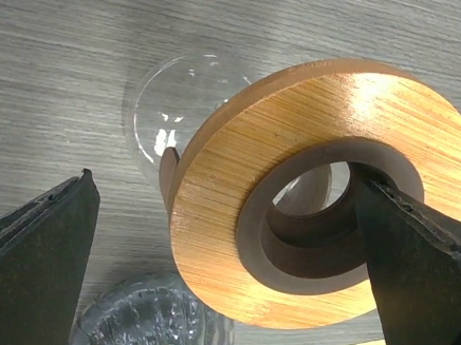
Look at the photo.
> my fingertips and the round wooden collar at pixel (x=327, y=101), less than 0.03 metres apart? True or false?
false
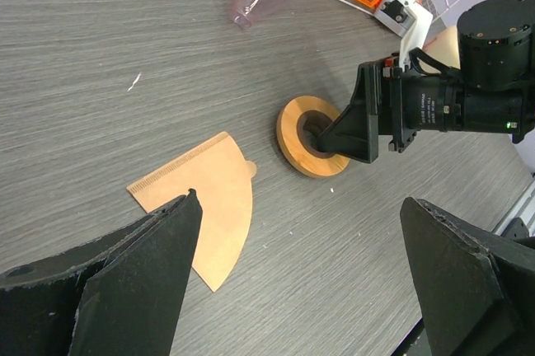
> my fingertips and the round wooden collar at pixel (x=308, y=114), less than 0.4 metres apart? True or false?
true
